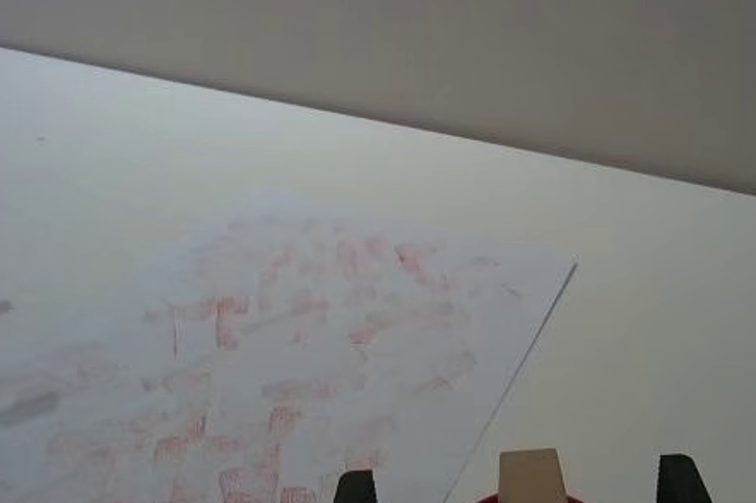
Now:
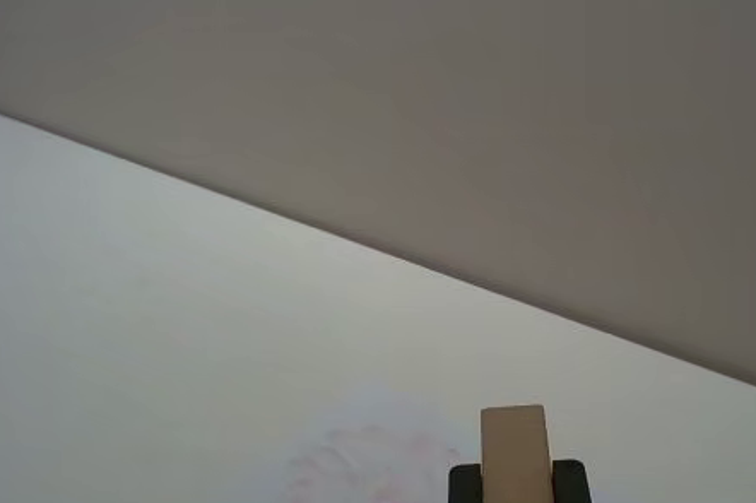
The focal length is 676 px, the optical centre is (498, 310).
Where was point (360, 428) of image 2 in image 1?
[256, 222]
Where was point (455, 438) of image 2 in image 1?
[345, 221]
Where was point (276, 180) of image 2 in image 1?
[153, 44]
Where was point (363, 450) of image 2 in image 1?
[260, 236]
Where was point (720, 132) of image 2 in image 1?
out of view
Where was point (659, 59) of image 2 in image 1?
out of view
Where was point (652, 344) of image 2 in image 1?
[521, 146]
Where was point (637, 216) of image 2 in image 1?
[488, 22]
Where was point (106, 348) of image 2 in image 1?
[7, 187]
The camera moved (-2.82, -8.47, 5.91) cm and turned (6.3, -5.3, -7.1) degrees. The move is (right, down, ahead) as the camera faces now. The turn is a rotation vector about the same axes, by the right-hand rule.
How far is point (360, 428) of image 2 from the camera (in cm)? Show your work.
Match in image 1: (256, 222)
Lens distortion: small
Without the rotation = (256, 222) rotated by (-6.3, 5.3, 7.1) degrees = (334, 274)
Disparity in y = 274 - 428 = -154 px
Pixels from centre = 274 - 310 = -36 px
Depth = (focal length * move down - pixels from centre * move ahead) / disparity = (676 * (-8.47) - (-36) * 5.91) / (-154) = (-5725.72 - (-212.76)) / (-154) = -5512.96 / (-154) = 35.8 cm
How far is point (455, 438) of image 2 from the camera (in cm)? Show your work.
Match in image 1: (345, 221)
Lens distortion: small
Without the rotation = (345, 221) rotated by (-6.3, 5.3, 7.1) degrees = (418, 283)
Disparity in y = 283 - 438 = -155 px
Pixels from centre = 283 - 310 = -27 px
Depth = (focal length * move down - pixels from centre * move ahead) / disparity = (676 * (-8.47) - (-27) * 5.91) / (-155) = (-5725.72 - (-159.57)) / (-155) = -5566.15 / (-155) = 35.9 cm
